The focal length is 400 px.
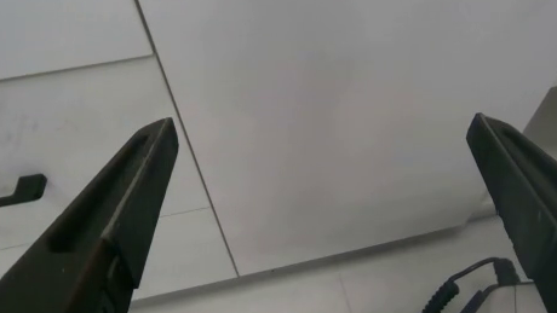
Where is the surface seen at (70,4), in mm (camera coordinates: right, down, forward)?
(-118, -87, 227)

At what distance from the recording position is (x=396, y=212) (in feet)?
1.82

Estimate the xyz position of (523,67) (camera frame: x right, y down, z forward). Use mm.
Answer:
(231, -84, 358)

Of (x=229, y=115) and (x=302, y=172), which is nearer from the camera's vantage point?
(x=229, y=115)

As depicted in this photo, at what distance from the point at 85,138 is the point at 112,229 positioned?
0.26 m

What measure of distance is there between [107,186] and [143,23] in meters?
0.18

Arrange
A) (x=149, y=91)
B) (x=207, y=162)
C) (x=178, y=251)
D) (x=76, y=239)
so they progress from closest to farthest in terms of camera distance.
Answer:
1. (x=76, y=239)
2. (x=149, y=91)
3. (x=207, y=162)
4. (x=178, y=251)

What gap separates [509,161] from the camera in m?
0.10

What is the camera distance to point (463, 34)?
1.006 feet

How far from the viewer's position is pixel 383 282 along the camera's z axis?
0.71m

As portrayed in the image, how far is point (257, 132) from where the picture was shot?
34.9cm

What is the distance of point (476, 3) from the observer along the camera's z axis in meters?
0.28

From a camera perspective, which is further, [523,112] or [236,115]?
[523,112]

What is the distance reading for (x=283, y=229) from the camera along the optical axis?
1.689 feet

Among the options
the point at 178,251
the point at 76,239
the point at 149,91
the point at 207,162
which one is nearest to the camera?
the point at 76,239

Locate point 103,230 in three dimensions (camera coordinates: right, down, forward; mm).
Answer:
(-37, 16, 86)

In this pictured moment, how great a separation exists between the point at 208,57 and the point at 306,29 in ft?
0.23

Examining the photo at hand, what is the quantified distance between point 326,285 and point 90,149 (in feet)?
1.70

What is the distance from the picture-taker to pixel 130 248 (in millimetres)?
93

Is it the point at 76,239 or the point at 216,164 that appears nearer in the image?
the point at 76,239

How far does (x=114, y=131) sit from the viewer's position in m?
0.32

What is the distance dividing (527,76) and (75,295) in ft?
1.38

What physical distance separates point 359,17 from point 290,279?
55.9cm
